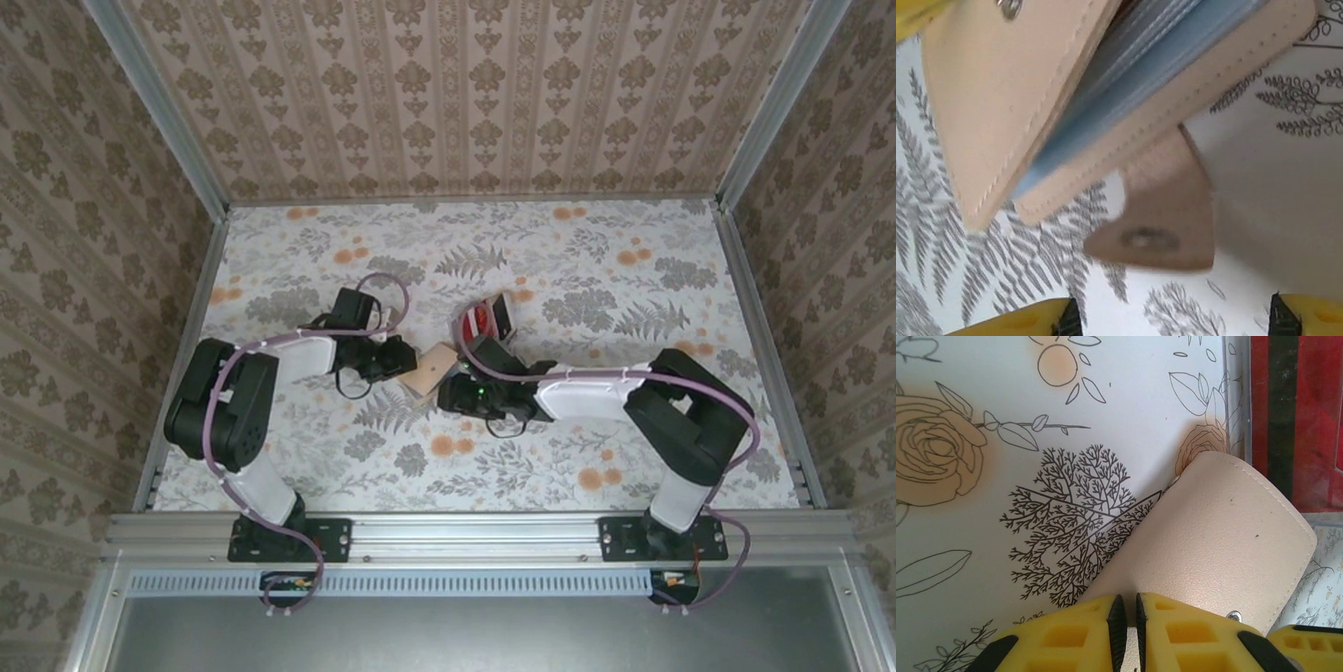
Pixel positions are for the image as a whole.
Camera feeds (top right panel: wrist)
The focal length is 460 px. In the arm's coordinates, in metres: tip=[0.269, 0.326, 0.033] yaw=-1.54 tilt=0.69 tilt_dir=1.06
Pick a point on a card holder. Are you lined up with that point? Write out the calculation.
Card holder: at (1074, 24)
Going straight down, the gripper lands at: (1223, 283)
Error right in the picture: about -0.007 m
Error up in the picture: about 0.057 m
Picture right, in the arm's axes = (cos(yaw), sin(yaw)) = (cos(-1.54), sin(-1.54)) = (0.031, -1.000)
Picture up, in the arm's axes = (-sin(yaw), cos(yaw)) = (1.000, 0.031)
Move = error right * picture right + error up * picture up = -0.007 * (0.031, -1.000) + 0.057 * (1.000, 0.031) = (0.057, 0.009) m
Goal = tip + move = (0.269, 0.326) + (0.057, 0.009) = (0.326, 0.335) m
Length of the move = sqrt(0.057^2 + 0.009^2) = 0.058 m
Lined up (within 0.02 m)? 0.058 >= 0.02, so no
